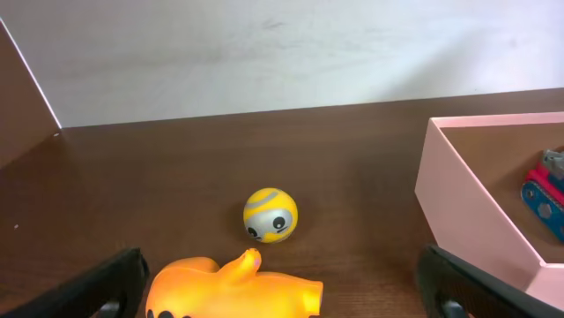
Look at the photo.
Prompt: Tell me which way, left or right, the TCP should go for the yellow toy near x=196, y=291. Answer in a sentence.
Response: In this image, the yellow toy near x=196, y=291 sits on the gripper's left.

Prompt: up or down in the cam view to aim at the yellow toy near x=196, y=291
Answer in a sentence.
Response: From the wrist cam's viewpoint, getting the tool on the yellow toy near x=196, y=291 means going down.

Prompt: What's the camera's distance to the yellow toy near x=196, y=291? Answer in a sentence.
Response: Looking through the camera, the yellow toy near x=196, y=291 is about 21.2 centimetres away.

